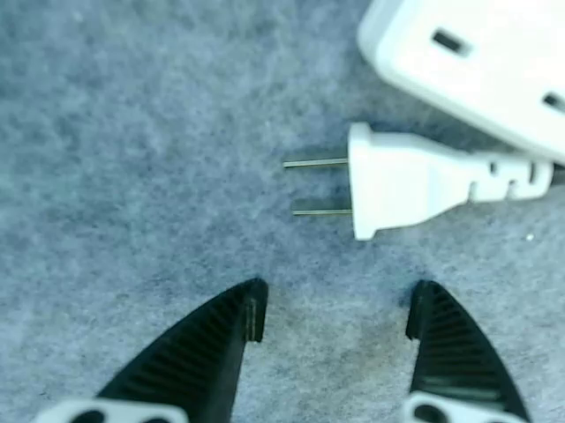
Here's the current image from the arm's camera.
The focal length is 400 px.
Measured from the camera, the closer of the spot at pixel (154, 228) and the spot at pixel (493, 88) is the spot at pixel (493, 88).
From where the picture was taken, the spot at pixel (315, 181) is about 0.104 m away.
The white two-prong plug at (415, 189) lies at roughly 0.089 m from the camera.
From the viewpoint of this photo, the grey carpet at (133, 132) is 0.095 m away.
